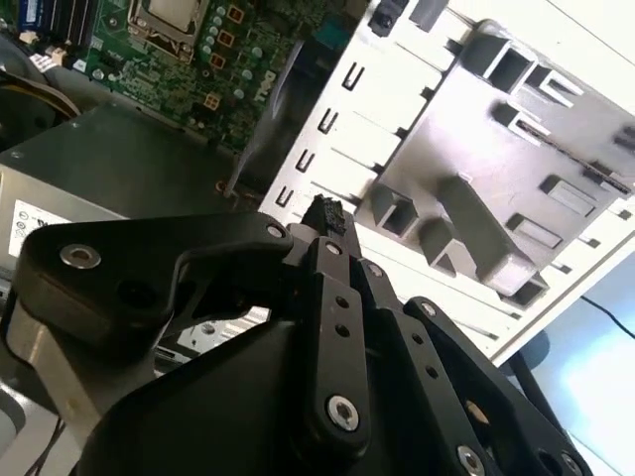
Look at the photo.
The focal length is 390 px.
The spot at x=95, y=143 has a depth from the camera of 26.9 cm.
The Euclidean distance from the spot at x=95, y=143 to the spot at x=524, y=451 measures 29.4 cm.
Between the spot at x=465, y=136 and the spot at x=72, y=376, the nearer to the camera turns out to be the spot at x=72, y=376.
The photo places the spot at x=353, y=163 at a depth of 36.9 cm.
